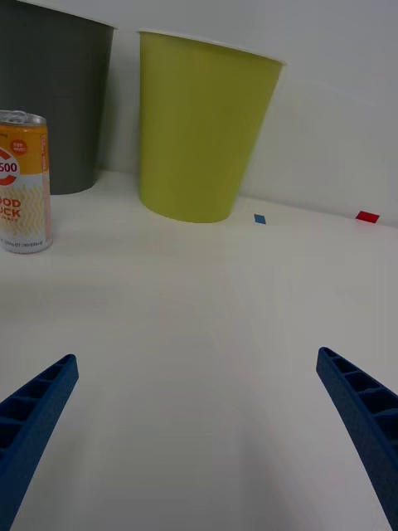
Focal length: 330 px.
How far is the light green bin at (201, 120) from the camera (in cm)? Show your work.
Real span ≈ 22.8 cm
Edges: (169, 216), (212, 43)
Span in the image = √((212 − 169)² + (216 − 43)²) = 178 px
Distance from the camera = focal length × real span ÷ span in the image = 330 × 22.8 ÷ 178 = 42.3 cm
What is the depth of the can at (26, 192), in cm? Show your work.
Real span ≈ 13.9 cm
Edges: (26, 113), (26, 253)
Span in the image = 253 − 113 = 140 px
Distance from the camera = focal length × real span ÷ span in the image = 330 × 13.9 ÷ 140 = 32.8 cm
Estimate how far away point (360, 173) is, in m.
0.62
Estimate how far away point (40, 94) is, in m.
0.41
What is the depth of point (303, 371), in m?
0.28
